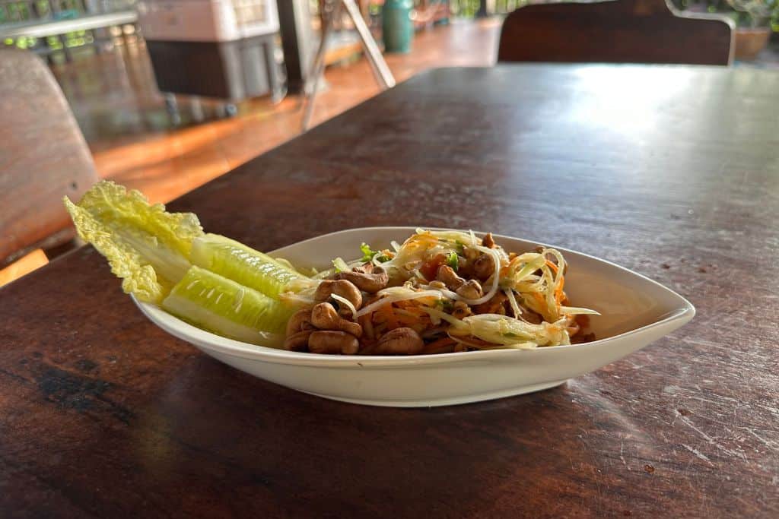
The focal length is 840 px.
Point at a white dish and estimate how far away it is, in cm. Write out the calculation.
Location: (455, 371)
Edges: (163, 328), (692, 313)
Size in the image = √((692 - 163)² + (328 - 313)²) = 529 px
Actual size ≈ 24.2 cm
Depth = focal length · actual size / size in the image = 840 · 24.2 / 529 = 38.4 cm
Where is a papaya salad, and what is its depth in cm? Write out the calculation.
Location: (341, 294)
Edges: (80, 235), (594, 314)
Size in the image = √((594 - 80)² + (314 - 235)²) = 520 px
Actual size ≈ 25.7 cm
Depth = focal length · actual size / size in the image = 840 · 25.7 / 520 = 41.5 cm
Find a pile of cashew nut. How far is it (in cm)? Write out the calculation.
Location: (337, 321)
Edges: (289, 320), (414, 330)
Size in the image = √((414 - 289)² + (330 - 320)²) = 125 px
Actual size ≈ 5.8 cm
Depth = focal length · actual size / size in the image = 840 · 5.8 / 125 = 39.0 cm
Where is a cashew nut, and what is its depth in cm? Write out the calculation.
Location: (366, 279)
Edges: (335, 276), (389, 281)
Size in the image = √((389 - 335)² + (281 - 276)²) = 54 px
Actual size ≈ 2.6 cm
Depth = focal length · actual size / size in the image = 840 · 2.6 / 54 = 40.4 cm
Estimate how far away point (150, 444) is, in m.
0.391
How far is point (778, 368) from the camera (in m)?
0.416
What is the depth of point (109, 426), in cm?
40.3
